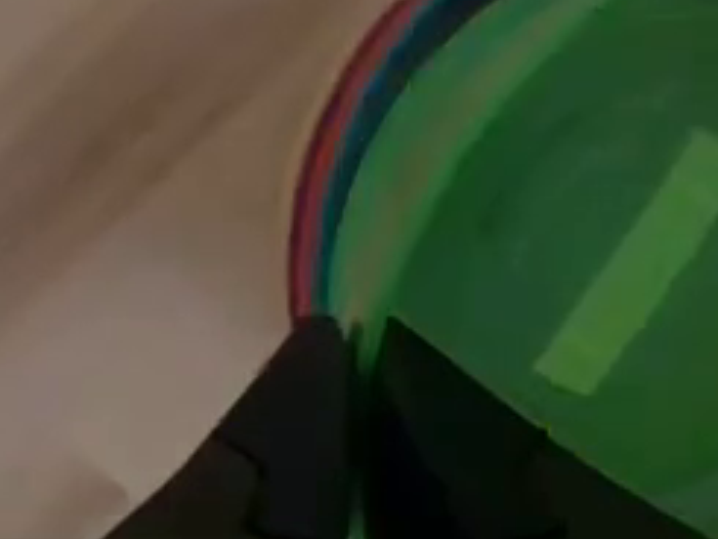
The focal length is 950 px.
checking depth order, the point at (221, 446) or the point at (567, 103) nearer the camera?
the point at (221, 446)
Could you tell me how far apart the point at (567, 103) and the point at (221, 446) really are?
8.8 cm
What distance separates the point at (458, 399) from the point at (470, 455)?
1.0 cm
Please determine how far apart the point at (323, 467) and the point at (180, 417) are.
13.7 cm
depth of the point at (458, 399)
8.4 cm
Find the depth of the point at (464, 92).
13.3 cm
Please verify whether the lens is less than 3 cm from the point at (323, 467).
no
